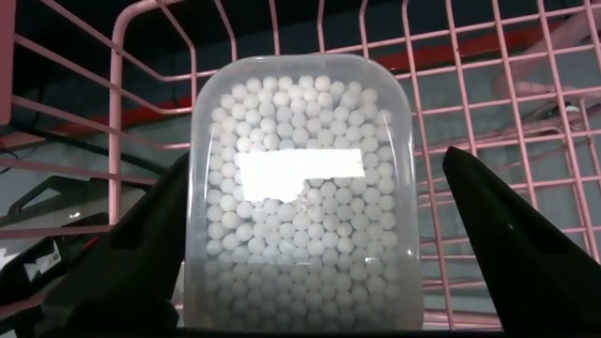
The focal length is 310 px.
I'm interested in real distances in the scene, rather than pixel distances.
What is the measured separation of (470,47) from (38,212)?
100.0 cm

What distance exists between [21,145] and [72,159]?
17.3 centimetres

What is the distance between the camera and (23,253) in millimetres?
677

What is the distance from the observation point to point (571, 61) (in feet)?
2.228

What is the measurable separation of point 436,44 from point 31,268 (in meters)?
1.017

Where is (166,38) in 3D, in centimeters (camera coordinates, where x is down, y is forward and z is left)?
(-30.5, 69.8, 29.4)

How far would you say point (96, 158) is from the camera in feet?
2.950

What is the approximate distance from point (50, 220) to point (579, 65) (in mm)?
1216

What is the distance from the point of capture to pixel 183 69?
2.519 ft

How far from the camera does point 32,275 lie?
2.260 feet

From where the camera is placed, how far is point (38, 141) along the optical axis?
2.994ft

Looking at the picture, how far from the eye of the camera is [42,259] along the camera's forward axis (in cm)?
68.4

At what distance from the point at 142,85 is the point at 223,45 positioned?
0.254 m

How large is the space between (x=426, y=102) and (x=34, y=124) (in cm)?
106.1

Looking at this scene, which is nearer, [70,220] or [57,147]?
[70,220]

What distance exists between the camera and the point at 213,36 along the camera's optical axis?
733 mm

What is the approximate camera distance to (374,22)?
0.655m

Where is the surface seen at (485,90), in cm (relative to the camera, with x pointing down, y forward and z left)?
(-18.9, 70.8, -44.4)

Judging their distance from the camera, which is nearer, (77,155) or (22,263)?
(22,263)

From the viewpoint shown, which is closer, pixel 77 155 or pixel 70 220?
pixel 70 220

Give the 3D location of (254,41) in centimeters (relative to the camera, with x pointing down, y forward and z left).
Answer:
(-31.1, 73.4, 9.7)
